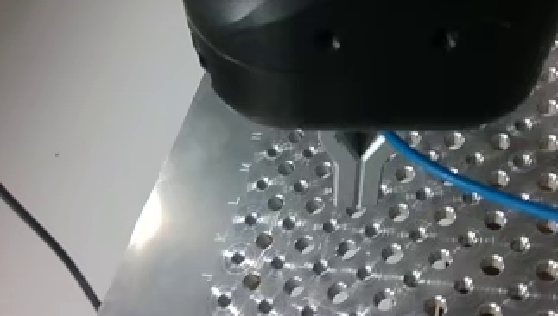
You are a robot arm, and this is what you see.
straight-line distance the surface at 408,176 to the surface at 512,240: 0.054 m
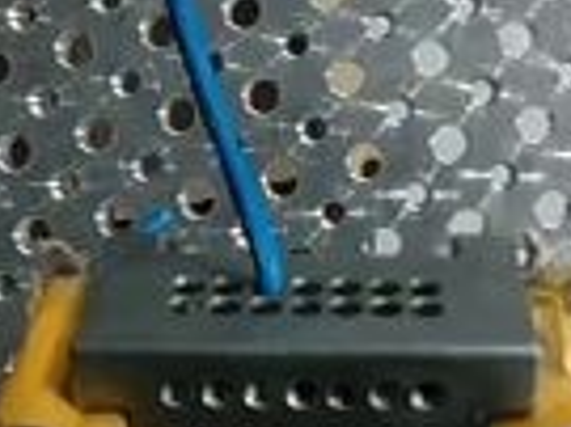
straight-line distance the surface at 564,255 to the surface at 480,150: 0.033 m
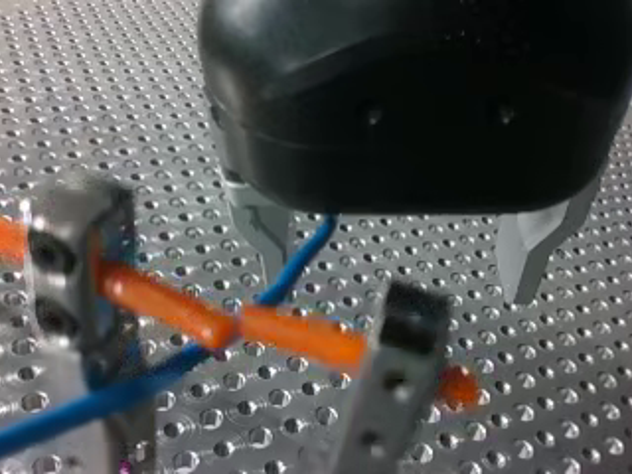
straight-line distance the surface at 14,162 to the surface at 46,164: 0.016 m
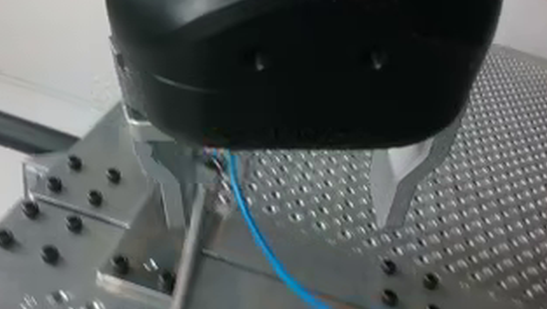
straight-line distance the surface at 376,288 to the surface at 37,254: 0.223 m
